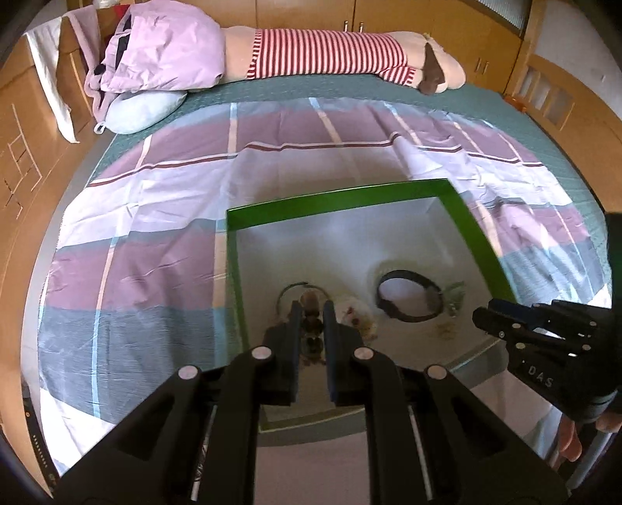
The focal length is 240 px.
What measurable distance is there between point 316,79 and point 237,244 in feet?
2.05

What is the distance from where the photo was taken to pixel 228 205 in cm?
32.0

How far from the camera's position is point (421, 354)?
0.22 m

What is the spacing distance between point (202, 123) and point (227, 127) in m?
0.07

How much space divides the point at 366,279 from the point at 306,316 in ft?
0.54

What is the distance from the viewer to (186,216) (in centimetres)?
31.0

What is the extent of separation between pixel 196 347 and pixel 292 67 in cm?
76.1

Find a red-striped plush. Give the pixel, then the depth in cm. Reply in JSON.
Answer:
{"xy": [330, 50], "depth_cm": 56.6}

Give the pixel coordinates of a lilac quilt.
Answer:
[163,46]

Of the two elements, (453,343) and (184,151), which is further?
(184,151)

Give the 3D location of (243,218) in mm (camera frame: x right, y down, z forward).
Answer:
(-70, -30, 242)

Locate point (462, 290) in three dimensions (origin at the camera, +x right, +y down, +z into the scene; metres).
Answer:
(0.186, 0.053, 0.248)

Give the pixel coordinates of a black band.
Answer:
(408, 299)

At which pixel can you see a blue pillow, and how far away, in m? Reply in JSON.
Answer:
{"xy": [144, 110], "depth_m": 0.407}

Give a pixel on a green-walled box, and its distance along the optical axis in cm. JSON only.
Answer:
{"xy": [338, 200], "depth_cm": 25.6}

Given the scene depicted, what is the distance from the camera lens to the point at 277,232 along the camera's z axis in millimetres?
277

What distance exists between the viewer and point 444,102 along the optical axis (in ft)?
1.95

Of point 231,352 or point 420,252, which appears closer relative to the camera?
point 231,352

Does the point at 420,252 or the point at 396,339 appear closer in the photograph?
the point at 396,339

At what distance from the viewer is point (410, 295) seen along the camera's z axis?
0.852ft

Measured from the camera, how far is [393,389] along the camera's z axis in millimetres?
61

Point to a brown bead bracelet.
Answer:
[311, 322]

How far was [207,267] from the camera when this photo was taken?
0.888 ft
